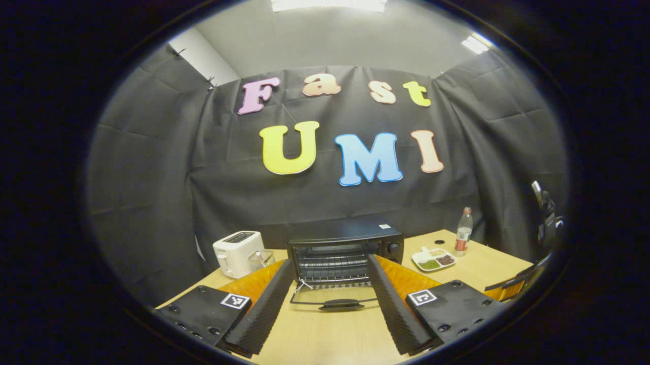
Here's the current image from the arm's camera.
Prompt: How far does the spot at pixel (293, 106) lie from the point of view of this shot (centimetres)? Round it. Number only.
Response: 94

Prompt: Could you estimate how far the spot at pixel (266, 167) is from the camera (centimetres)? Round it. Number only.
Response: 87

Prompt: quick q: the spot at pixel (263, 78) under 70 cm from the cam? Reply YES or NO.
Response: NO

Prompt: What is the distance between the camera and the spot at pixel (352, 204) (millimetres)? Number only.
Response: 876

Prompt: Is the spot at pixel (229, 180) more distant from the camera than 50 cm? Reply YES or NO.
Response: YES

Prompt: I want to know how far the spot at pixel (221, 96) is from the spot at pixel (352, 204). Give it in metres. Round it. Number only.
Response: 1.36

